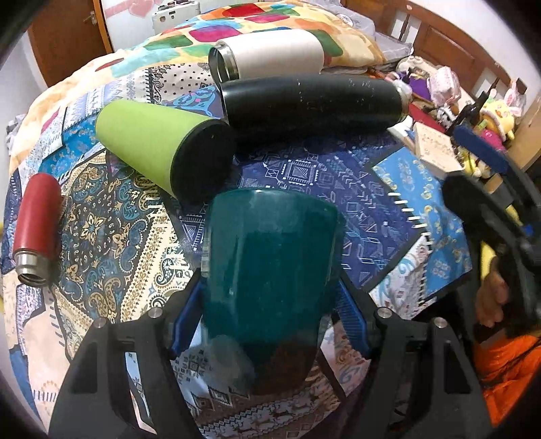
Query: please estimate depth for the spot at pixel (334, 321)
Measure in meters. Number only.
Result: 0.118
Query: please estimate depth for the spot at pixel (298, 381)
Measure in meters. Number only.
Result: 0.084
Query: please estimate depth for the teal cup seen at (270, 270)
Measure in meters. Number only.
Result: 0.075
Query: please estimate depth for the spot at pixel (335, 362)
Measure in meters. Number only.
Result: 0.116
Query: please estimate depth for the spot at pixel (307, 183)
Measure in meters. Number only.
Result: 0.171
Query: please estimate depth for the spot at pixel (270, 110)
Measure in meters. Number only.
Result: 0.147
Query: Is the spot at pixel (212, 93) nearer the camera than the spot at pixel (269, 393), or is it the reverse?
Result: spot at pixel (269, 393)
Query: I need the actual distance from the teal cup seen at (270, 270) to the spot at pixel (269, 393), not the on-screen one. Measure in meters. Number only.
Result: 0.072
